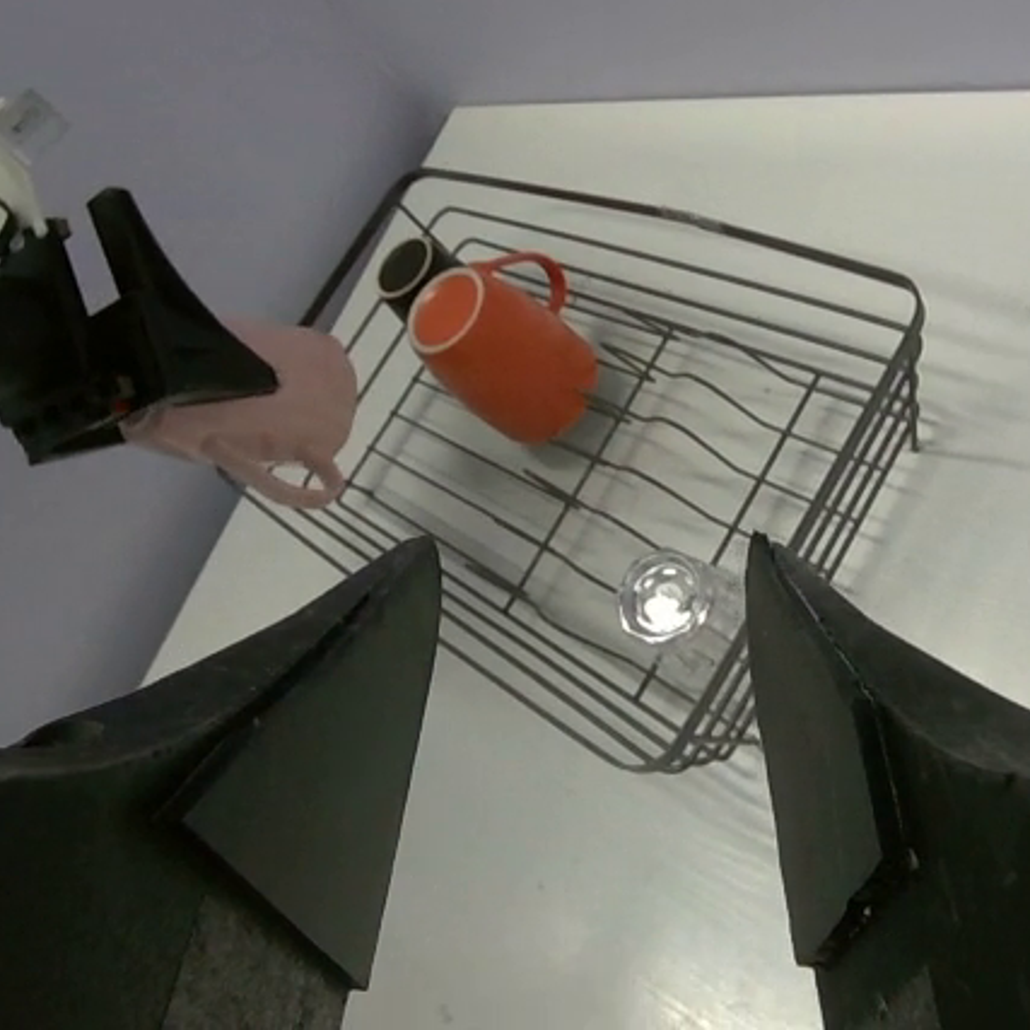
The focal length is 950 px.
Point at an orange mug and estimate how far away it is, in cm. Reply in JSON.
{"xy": [498, 343], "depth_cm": 54.5}
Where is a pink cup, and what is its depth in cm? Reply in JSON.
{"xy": [300, 425], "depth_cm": 52.1}
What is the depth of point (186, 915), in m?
0.07
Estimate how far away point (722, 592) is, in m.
0.47
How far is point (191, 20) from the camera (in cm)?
72.1
